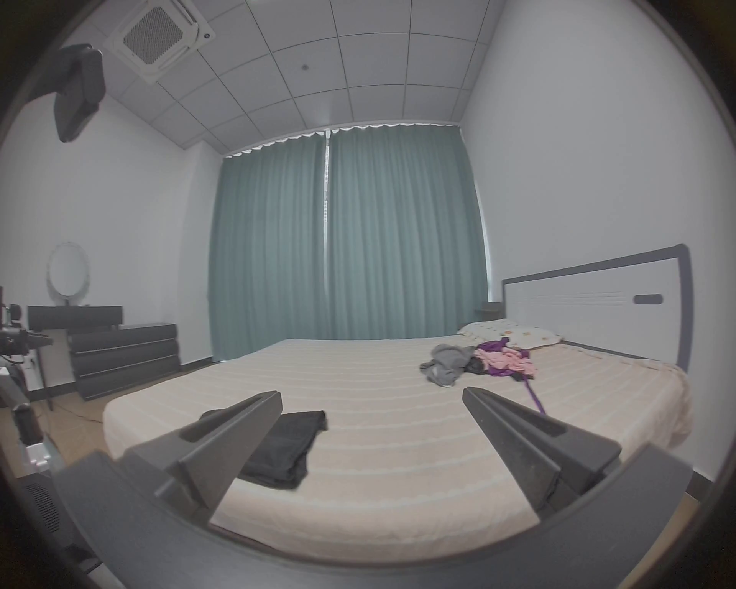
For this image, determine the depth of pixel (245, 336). Roughly 2.12 m.
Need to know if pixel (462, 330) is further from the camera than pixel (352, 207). No.
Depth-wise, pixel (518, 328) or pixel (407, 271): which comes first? Pixel (518, 328).
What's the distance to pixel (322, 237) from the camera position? Roughly 2.02 m.
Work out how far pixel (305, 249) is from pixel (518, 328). Roughly 2.00 m.
